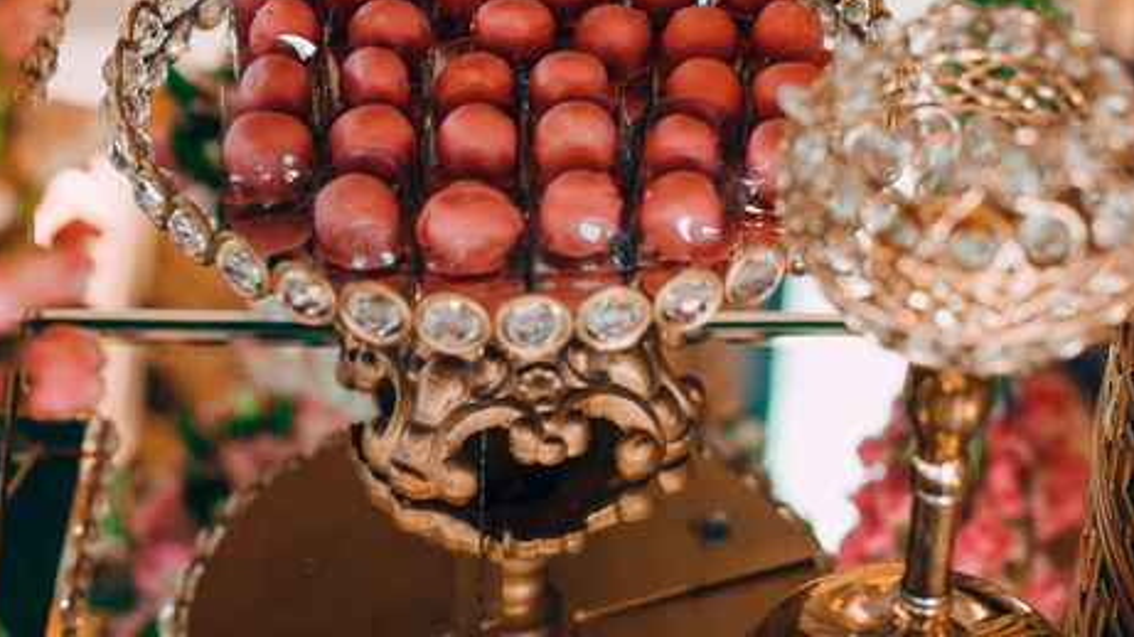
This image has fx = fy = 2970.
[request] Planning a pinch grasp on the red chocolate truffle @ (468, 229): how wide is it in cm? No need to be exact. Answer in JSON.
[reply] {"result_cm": 3}
